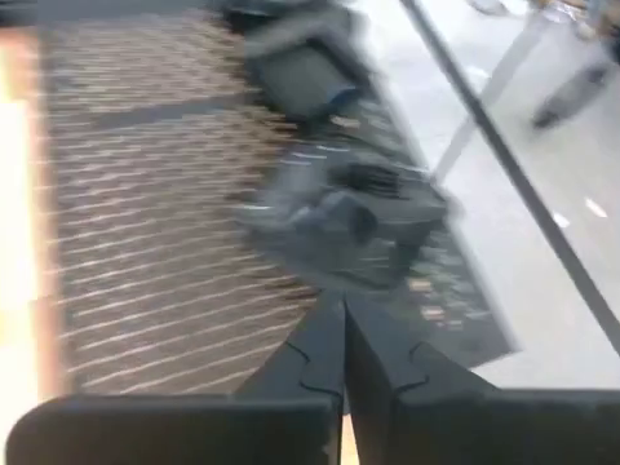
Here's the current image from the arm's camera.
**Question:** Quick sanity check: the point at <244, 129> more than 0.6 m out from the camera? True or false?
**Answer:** false

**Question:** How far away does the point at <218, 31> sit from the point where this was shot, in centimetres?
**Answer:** 47

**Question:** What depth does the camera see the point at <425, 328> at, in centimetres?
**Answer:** 21

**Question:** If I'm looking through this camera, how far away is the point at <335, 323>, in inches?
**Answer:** 3

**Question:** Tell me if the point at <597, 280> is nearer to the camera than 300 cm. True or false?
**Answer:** true

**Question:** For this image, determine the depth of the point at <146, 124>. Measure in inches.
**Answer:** 16

